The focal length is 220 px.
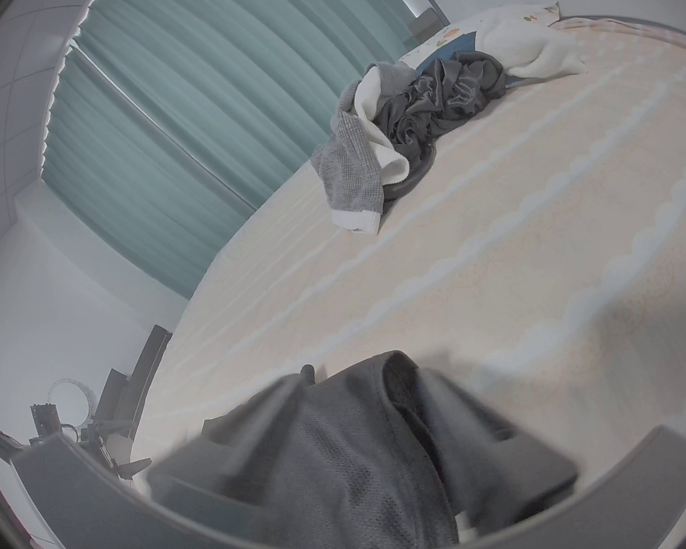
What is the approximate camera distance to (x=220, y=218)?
1.660 meters

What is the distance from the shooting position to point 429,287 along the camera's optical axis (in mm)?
146

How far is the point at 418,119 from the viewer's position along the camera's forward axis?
0.779 feet

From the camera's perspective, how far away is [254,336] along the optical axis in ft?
0.960

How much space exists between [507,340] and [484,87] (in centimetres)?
32.6

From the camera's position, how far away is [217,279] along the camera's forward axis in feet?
2.675

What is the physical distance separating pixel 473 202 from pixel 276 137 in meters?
1.509

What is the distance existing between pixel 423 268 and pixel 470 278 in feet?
0.128

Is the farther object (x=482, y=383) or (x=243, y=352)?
(x=243, y=352)

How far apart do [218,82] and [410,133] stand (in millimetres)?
1532

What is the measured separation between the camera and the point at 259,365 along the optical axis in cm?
24.2

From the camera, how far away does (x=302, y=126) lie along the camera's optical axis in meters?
1.230

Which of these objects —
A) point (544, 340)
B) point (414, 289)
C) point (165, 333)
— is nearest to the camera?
point (544, 340)

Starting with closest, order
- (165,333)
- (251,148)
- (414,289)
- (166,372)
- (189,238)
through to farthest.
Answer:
(414,289)
(166,372)
(251,148)
(189,238)
(165,333)

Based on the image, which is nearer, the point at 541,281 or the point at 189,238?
the point at 541,281

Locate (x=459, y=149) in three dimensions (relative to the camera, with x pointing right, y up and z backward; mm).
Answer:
(136, 146, -209)

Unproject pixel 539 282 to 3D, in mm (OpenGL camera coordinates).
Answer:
(108, -5, -93)

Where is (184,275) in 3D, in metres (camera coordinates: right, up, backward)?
(-1.726, -0.029, -2.074)

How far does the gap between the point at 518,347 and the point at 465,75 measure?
307mm

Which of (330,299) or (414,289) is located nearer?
(414,289)

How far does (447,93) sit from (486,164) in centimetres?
13.1

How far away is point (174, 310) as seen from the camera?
7.043 ft

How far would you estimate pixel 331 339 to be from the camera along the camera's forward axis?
0.185 metres
